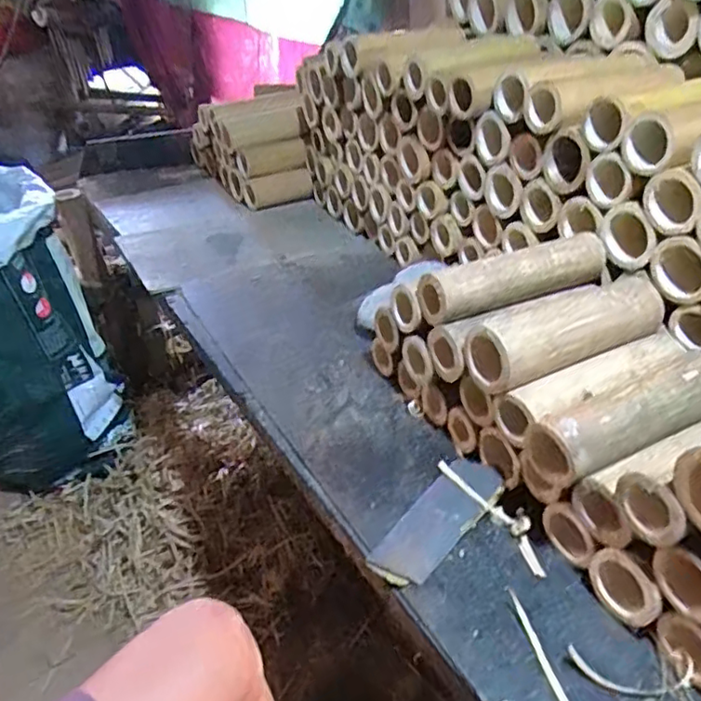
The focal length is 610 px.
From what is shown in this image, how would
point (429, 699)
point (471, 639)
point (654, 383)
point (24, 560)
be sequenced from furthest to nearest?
1. point (24, 560)
2. point (429, 699)
3. point (654, 383)
4. point (471, 639)

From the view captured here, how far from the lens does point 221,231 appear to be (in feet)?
3.179

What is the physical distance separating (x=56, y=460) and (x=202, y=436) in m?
0.363

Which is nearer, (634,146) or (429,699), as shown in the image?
(634,146)

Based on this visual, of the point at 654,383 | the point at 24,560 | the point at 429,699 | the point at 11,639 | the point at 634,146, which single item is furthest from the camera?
the point at 24,560

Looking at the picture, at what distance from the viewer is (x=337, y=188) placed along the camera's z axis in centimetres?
101.7

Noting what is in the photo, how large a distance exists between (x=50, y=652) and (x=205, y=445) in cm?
42.1

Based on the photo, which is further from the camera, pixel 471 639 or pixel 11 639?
pixel 11 639

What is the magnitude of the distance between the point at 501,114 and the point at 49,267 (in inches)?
33.27

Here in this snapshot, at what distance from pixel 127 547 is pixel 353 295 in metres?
0.643

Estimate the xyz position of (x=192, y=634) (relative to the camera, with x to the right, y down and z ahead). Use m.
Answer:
(-0.131, 0.236, 0.505)

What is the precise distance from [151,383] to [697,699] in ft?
4.149

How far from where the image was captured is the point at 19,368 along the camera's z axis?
42.04 inches

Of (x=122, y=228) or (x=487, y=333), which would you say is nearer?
(x=487, y=333)

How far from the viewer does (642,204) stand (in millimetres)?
534

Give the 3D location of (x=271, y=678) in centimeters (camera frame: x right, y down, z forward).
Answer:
(-13.0, 54.3, 100.7)

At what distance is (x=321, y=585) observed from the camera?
1052mm

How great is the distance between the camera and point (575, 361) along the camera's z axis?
0.515 metres

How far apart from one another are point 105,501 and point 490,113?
3.128 feet

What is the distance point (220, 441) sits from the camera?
106.7 cm

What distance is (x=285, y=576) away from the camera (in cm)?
104.3

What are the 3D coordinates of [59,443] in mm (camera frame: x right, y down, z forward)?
(-574, 183, 1202)

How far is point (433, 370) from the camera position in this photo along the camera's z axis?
1.856 feet
